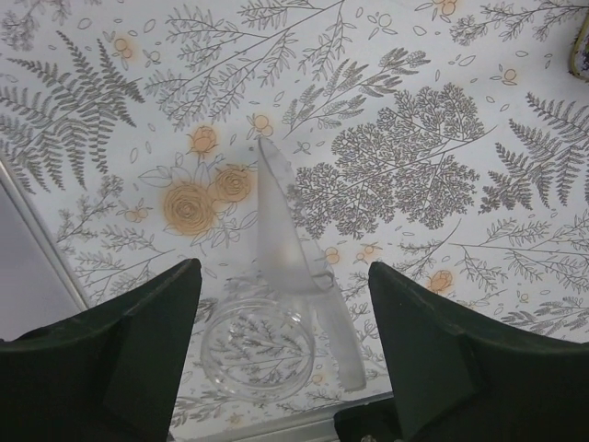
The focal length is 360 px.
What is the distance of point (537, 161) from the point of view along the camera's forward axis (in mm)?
263

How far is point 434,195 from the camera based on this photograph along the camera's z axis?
27.4cm

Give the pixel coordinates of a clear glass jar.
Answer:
(259, 348)

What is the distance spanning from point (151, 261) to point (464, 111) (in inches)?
10.55

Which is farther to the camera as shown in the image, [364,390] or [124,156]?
[364,390]

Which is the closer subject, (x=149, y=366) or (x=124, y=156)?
(x=149, y=366)

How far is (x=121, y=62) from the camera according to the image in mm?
251

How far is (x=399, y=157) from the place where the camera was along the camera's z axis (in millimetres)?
266

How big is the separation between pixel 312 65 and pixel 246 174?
9.0cm

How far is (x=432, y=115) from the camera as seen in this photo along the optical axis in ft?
0.84

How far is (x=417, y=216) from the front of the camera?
0.28 metres

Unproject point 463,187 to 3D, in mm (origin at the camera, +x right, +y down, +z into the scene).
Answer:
(133, -28, 271)

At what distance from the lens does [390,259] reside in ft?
0.96

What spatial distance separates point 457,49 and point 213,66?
0.17 m

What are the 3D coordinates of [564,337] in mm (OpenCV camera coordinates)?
(242, 99, 312)

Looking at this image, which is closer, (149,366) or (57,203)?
(149,366)

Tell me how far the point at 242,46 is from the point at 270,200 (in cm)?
11.0

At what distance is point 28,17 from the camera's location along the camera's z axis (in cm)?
24.4
